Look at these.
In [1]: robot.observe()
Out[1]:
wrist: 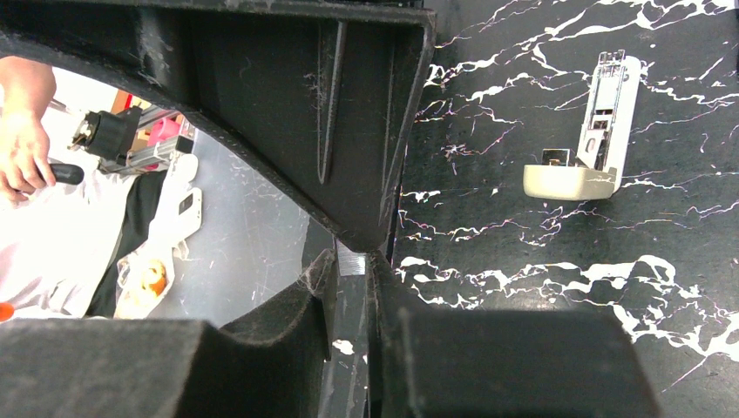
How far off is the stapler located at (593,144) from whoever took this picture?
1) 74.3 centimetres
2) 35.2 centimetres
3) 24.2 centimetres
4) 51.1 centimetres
3
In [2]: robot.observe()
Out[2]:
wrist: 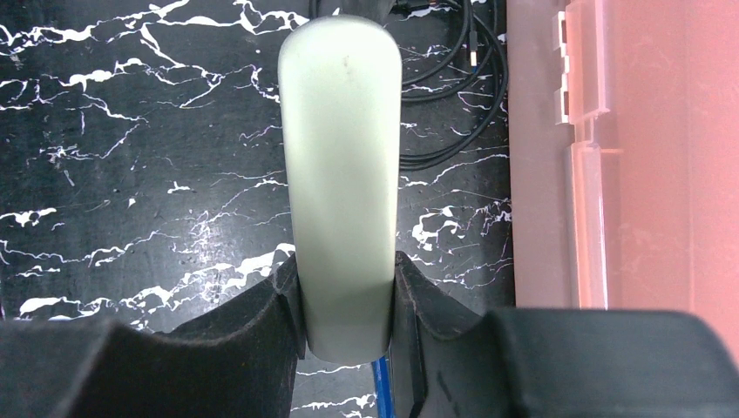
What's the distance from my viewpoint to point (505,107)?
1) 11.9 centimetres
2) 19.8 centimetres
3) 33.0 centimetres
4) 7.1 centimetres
3
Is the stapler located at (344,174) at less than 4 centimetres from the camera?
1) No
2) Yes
1
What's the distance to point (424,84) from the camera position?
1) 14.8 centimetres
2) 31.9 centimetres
2
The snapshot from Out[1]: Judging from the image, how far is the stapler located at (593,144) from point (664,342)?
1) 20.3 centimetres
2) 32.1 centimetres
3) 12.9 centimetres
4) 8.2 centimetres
3
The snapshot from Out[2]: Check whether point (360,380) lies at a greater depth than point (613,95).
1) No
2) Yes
2
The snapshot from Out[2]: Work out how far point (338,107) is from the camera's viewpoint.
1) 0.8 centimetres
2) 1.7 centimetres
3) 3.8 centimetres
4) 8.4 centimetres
4
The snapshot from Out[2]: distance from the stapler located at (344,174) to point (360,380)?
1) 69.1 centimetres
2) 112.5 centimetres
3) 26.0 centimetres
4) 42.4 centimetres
3
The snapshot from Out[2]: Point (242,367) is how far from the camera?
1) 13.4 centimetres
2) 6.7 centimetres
2
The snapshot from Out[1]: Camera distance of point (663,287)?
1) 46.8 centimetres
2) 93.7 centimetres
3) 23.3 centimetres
3
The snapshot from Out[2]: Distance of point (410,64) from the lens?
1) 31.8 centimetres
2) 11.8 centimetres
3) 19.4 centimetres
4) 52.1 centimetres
1
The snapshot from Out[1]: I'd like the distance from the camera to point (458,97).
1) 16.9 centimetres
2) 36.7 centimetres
2
